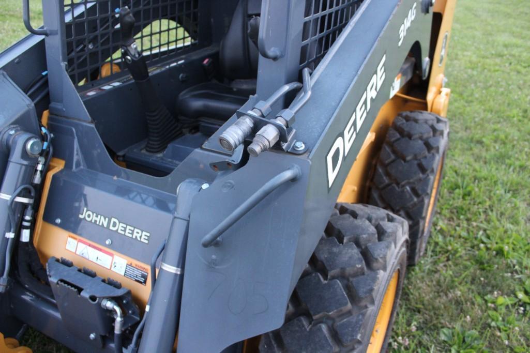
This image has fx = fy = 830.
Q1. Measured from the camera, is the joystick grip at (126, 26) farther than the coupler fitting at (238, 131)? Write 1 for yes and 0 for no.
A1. 1

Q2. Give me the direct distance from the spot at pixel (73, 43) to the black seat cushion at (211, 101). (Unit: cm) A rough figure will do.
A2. I get 69 cm.

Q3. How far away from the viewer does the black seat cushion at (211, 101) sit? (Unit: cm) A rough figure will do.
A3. About 363 cm from the camera.

